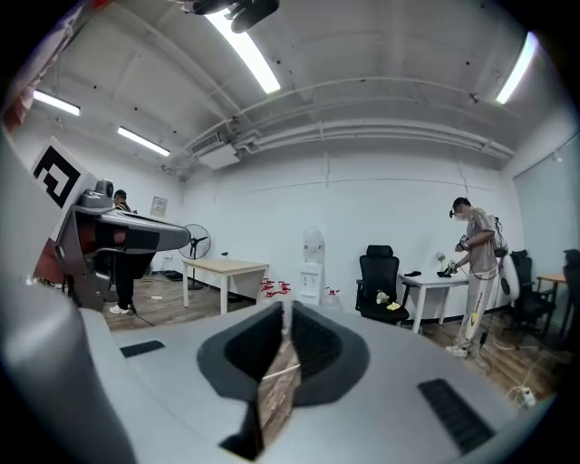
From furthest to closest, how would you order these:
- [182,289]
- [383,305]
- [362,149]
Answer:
[182,289]
[362,149]
[383,305]

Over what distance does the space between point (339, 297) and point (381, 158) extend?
2.245m

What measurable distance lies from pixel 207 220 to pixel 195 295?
1.676 metres

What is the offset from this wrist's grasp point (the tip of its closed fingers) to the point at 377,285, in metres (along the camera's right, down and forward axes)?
(1.069, 0.555, 1.361)

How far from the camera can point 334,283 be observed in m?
1.838

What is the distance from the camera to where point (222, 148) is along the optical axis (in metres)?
2.142

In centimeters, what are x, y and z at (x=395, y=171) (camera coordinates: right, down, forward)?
(160.9, -97.4, 169.7)

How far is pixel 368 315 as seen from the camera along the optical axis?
109.9cm

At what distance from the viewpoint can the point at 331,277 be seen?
6.124 feet

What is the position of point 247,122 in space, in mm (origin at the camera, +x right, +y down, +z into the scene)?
(-767, -2030, 2019)

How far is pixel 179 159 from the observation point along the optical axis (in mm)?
2744

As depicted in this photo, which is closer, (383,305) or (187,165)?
(383,305)

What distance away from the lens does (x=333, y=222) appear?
6.395ft

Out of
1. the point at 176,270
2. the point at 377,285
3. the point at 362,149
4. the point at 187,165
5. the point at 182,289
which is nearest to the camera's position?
the point at 377,285

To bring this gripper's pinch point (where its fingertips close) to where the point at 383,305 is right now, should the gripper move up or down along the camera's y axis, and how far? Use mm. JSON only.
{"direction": "down", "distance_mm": 712}

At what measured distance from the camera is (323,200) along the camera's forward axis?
203.8 cm

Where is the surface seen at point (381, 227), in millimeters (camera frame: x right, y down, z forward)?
(1268, -102, 1704)

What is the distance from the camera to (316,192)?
209.5 centimetres

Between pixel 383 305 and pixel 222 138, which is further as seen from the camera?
pixel 222 138

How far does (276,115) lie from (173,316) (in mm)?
3319

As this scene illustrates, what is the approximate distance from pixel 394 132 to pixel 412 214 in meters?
1.189

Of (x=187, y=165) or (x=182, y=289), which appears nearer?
(x=182, y=289)

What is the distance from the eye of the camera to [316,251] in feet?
5.879

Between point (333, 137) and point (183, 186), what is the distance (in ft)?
14.271

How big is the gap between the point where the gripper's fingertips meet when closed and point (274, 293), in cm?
155.9

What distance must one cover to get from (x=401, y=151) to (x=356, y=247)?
5.876 feet

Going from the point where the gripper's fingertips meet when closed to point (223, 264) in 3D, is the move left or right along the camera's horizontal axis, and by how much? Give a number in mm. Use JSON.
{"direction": "left", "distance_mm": 946}
